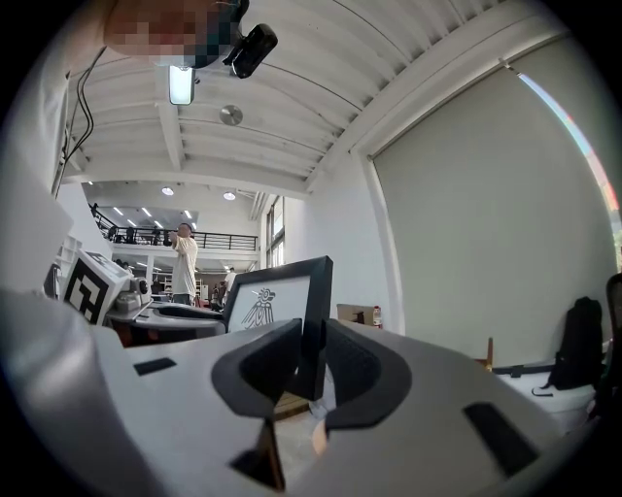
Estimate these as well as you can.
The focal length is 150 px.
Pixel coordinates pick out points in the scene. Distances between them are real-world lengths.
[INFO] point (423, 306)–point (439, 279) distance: 26 cm.
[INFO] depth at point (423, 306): 97 cm.
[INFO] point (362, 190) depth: 139 cm.
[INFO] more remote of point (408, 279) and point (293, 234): Point (293, 234).
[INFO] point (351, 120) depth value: 138 cm.
